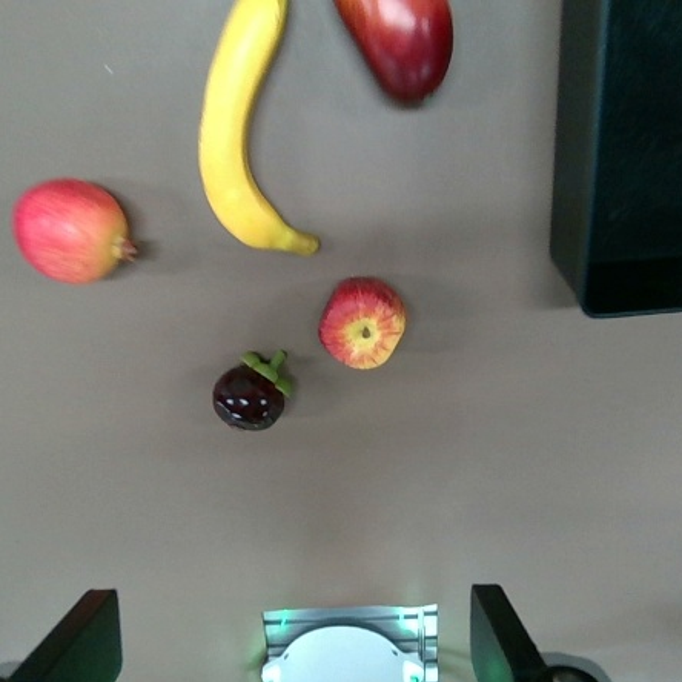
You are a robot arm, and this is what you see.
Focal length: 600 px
[request] Sideways move to line up with the banana near (255, 23), please.
a) left by 44 millimetres b) right by 44 millimetres
[reply] a)
[request] Determine the left-right offset of the apple near (364, 318) from the fingertips.
a) right by 31 millimetres b) left by 31 millimetres
[reply] a)
[request] What lateral offset separates the pink-red round fruit near (71, 223) from the gripper's fingertips?
a) right by 176 millimetres b) left by 176 millimetres
[reply] b)
